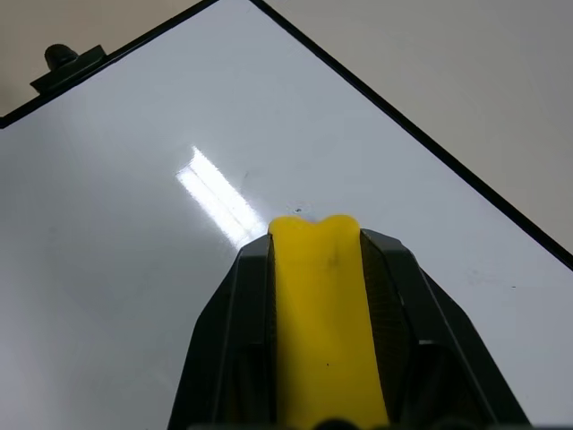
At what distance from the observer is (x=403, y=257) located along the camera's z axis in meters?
0.078

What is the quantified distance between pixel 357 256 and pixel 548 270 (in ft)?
0.211

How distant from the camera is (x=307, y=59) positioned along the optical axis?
0.144 m

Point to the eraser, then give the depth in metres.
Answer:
(324, 313), 0.090 metres

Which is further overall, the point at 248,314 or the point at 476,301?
the point at 476,301

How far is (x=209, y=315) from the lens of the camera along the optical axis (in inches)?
2.68

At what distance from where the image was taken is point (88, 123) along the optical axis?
0.131 metres

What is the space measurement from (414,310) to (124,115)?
4.80 inches

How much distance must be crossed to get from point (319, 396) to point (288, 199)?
0.065 m

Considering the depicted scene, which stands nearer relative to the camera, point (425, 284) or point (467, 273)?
point (425, 284)

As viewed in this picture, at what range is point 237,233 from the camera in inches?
4.73

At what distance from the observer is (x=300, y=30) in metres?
0.150

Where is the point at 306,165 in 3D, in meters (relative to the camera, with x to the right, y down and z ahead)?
(0.009, -0.018, 0.128)

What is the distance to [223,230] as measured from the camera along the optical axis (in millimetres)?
120

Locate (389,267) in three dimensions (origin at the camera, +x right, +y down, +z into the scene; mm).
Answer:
(23, 11, 75)

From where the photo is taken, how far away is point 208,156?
0.130 metres

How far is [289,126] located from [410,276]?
0.263ft
